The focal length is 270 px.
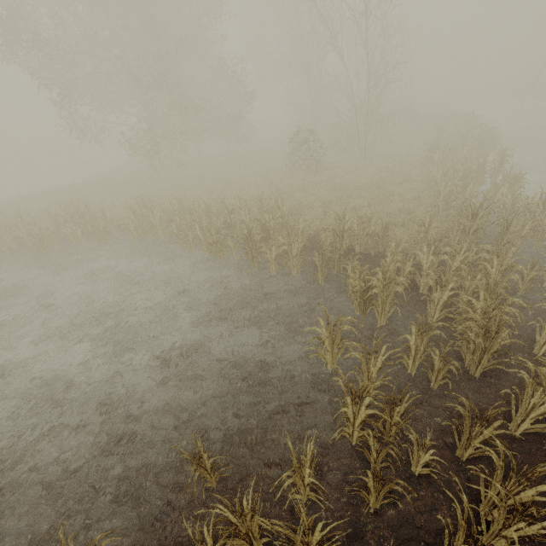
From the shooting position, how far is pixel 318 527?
3.15 m

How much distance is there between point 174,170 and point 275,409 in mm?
24434

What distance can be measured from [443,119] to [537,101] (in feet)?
86.5

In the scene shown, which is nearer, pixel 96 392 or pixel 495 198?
pixel 96 392

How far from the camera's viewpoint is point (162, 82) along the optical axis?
17.9 m

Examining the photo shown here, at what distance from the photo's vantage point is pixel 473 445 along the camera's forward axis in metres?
4.43

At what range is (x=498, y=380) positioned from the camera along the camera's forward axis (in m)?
5.83

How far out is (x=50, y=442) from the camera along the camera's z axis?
5883mm

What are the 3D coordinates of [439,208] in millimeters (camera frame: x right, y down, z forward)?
(7026, -2713, 11500)

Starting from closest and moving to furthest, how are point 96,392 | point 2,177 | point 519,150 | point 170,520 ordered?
point 170,520
point 96,392
point 519,150
point 2,177

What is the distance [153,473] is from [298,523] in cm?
277

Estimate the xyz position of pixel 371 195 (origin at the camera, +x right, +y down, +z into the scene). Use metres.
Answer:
(5.36, -4.20, 14.84)

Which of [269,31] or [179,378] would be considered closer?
[179,378]

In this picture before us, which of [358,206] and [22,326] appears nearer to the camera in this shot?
[22,326]

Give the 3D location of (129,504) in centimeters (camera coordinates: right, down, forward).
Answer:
(-251, 405, 477)

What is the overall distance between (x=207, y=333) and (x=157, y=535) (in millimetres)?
4396

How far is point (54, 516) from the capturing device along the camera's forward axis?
187 inches

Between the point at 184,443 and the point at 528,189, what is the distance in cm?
1872

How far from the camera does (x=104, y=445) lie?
5680 mm

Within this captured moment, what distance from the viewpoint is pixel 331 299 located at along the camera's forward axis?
8586mm

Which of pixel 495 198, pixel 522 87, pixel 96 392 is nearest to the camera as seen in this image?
pixel 96 392
